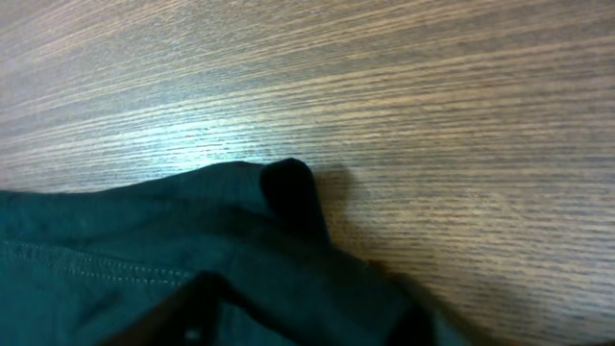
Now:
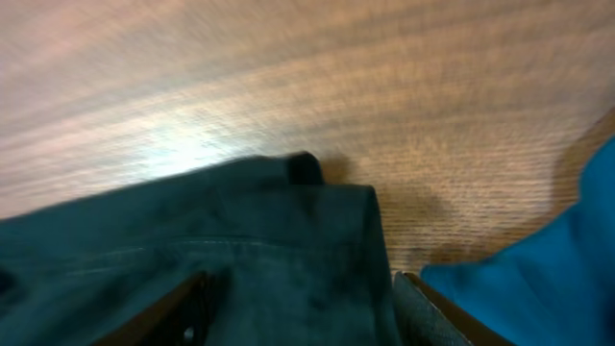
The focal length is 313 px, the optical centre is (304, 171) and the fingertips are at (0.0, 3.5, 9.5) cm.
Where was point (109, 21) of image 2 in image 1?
[111, 18]
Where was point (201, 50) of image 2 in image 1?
[207, 56]
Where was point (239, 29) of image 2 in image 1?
[254, 33]
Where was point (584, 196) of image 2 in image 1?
out of view
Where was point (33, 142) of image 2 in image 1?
[22, 148]
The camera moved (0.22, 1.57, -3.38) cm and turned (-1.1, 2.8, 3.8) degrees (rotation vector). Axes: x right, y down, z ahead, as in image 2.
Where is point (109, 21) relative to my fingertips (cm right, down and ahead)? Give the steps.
Same point in image 1: (111, 18)
Lens distortion: small
With the camera's turn undone = (111, 18) rotated by (1.1, -2.8, -3.8) degrees = (77, 19)
Disparity in x = 77 - 109 = -32 px
Pixels from centre = 77 - 304 = -227 px
Depth = (focal length · move right - pixels from centre · move ahead) / disparity = (313 · 0.22 - (-227) · (-3.38)) / (-32) = (68.86 - 767.26) / (-32) = -698.4 / (-32) = 21.8 cm
Right of the camera ≈ -13.8 cm
Down from the camera ≈ -10.6 cm
From the fingertips = (right, down, depth) - fingertips = (-13.8, -10.6, 21.8) - (0.0, 3.5, 9.5) = (-13.8, -14.1, 12.3) cm
Between the fingers? no
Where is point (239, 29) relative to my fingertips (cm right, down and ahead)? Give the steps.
Same point in image 1: (254, 33)
Lens distortion: small
With the camera's turn undone = (254, 33) rotated by (1.1, -2.8, -3.8) degrees = (228, 29)
Disparity in x = 228 - 239 = -11 px
Pixels from centre = 228 - 304 = -76 px
Depth = (focal length · move right - pixels from centre · move ahead) / disparity = (313 · 0.22 - (-76) · (-3.38)) / (-11) = (68.86 - 256.88) / (-11) = -188.02 / (-11) = 17.1 cm
Right of the camera ≈ -3.6 cm
Down from the camera ≈ -7.9 cm
From the fingertips = (right, down, depth) - fingertips = (-3.6, -7.9, 17.1) - (0.0, 3.5, 9.5) = (-3.6, -11.4, 7.6) cm
Between the fingers? no
